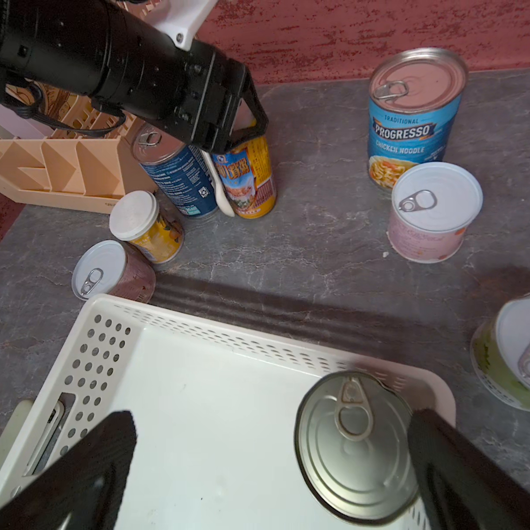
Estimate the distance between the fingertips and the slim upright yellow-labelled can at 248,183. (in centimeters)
About 28.4 cm from the slim upright yellow-labelled can at 248,183.
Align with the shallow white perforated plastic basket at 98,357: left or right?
Should be left.
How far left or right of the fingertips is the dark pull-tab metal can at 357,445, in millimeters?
Close to 53 mm right.
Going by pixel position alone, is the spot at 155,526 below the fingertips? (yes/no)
Yes.
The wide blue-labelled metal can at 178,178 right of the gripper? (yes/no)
no
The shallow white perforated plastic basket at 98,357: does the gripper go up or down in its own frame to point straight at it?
For pointing at the shallow white perforated plastic basket at 98,357, the required vertical shift in the tool frame is down.
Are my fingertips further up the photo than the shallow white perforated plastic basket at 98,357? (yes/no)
No.
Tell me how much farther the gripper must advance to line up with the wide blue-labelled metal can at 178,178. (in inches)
Around 12.0 in forward.
